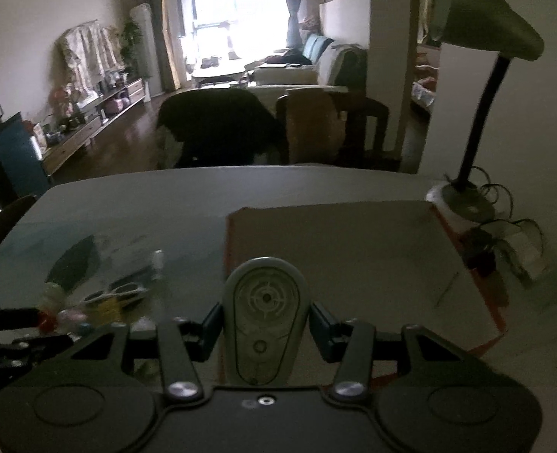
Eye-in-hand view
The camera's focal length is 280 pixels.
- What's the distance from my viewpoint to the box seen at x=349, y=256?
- ~14.7 in.
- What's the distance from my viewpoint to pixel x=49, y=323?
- ~11.4 in.
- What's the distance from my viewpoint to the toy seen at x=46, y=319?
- ~11.4 in.
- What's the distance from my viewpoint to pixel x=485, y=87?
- ~13.0 in.
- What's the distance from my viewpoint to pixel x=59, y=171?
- ~87.6 in.
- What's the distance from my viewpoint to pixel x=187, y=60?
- ~154.0 in.
